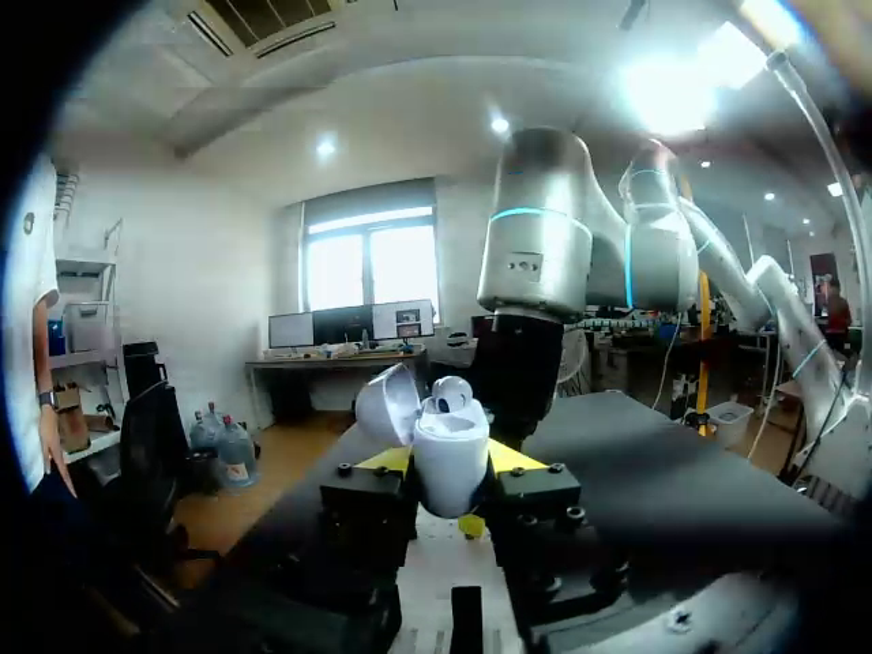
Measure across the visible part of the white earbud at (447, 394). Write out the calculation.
Actual size ≈ 1.5 cm
Edge pixels: (432, 394), (472, 394)
Size in the image = 472 − 432 = 40 px
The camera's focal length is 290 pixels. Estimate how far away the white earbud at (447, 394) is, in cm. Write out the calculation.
Depth = focal length × actual size / size in the image = 290 × 1.5 / 40 = 10.9 cm
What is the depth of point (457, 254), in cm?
281.7
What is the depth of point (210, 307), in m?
1.859
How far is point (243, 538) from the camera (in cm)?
20.1
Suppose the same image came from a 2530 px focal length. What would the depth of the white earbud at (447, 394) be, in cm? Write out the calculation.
Depth = focal length × actual size / size in the image = 2530 × 1.5 / 40 = 94.9 cm
